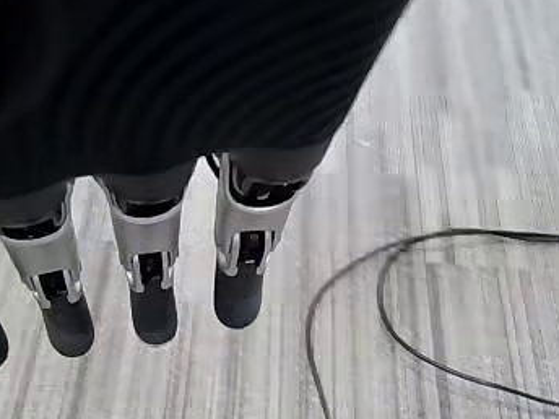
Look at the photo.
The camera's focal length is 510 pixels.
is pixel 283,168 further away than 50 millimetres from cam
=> Yep
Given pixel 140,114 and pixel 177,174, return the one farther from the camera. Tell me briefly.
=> It would be pixel 177,174.
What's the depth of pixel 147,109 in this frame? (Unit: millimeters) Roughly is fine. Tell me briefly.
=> Looks like 65 millimetres.
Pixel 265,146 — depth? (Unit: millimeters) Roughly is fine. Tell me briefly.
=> Roughly 81 millimetres.
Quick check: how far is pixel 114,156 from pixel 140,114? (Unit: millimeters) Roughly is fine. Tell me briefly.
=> Around 8 millimetres.
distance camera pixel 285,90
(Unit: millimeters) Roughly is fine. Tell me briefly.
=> Its depth is about 73 millimetres.
